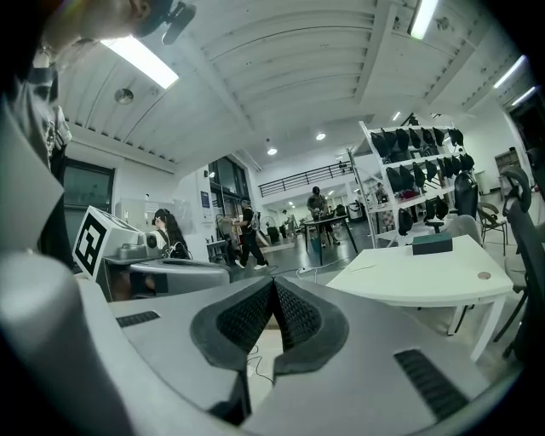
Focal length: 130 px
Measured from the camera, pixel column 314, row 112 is 1765 mm away.
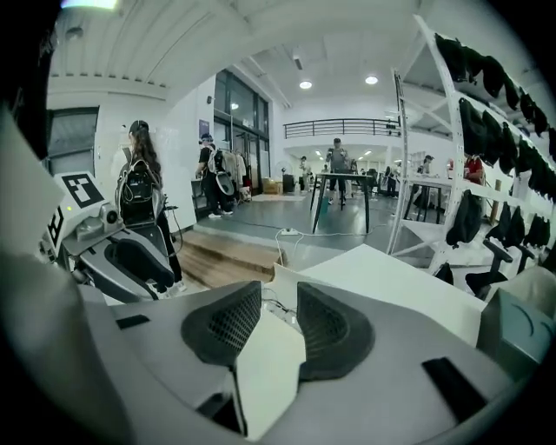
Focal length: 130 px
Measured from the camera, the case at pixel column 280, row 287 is 275 mm away.
